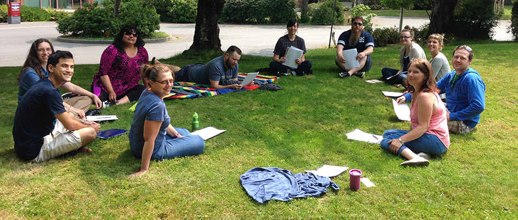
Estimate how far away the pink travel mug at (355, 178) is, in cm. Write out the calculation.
Edges: (355, 168), (355, 191)
Physical size ≈ 22.5 cm
Apparent size = 191 - 168 = 23 px
Focal length ≈ 400 px
Distance from the camera = focal length · physical size / apparent size = 400 · 22.5 / 23 = 391.3 cm
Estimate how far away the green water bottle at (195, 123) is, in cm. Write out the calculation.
Edges: (195, 112), (195, 130)
Physical size ≈ 27.7 cm
Apparent size = 130 - 112 = 18 px
Distance from the camera = focal length · physical size / apparent size = 400 · 27.7 / 18 = 615.6 cm
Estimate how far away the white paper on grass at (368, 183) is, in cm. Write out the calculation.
Edges: (360, 178), (375, 186)
Physical size ≈ 17.6 cm
Apparent size = √((375 - 360)² + (186 - 178)²) = 17 px
Distance from the camera = focal length · physical size / apparent size = 400 · 17.6 / 17 = 414.1 cm
